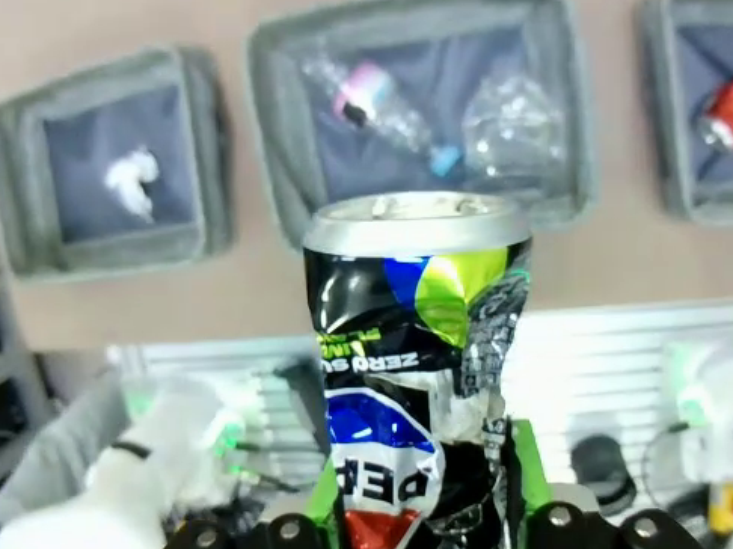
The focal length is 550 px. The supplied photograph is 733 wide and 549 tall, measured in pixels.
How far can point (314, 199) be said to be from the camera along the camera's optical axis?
544mm

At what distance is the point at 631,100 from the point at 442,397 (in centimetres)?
48.8

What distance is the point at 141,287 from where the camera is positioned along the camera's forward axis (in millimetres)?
628

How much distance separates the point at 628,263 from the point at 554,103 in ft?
0.587

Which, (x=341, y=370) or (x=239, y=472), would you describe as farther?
(x=239, y=472)

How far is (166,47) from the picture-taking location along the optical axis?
47.4 cm

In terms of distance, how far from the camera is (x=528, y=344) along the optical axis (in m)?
0.709

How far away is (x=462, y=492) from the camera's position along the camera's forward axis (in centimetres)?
11.0

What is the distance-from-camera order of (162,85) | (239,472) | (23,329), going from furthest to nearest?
(239,472) → (23,329) → (162,85)

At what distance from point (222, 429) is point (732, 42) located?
0.817 meters

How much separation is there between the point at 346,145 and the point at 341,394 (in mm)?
454

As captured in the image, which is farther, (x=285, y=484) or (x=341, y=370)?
(x=285, y=484)

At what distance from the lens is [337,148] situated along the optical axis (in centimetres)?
53.8

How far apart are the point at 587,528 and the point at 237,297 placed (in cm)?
54.8

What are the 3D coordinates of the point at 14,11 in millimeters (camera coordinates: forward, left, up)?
(572, 476, 361)

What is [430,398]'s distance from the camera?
0.340 ft

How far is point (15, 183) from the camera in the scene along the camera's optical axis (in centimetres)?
58.3

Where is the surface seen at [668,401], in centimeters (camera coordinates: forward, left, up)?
(67.8, -42.3, -17.4)

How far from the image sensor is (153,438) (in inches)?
26.49

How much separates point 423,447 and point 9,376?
1.951 m

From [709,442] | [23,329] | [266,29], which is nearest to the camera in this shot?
[266,29]

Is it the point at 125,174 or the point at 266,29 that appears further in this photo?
the point at 125,174

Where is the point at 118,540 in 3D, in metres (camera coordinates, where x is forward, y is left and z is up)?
(0.447, 0.242, -0.247)
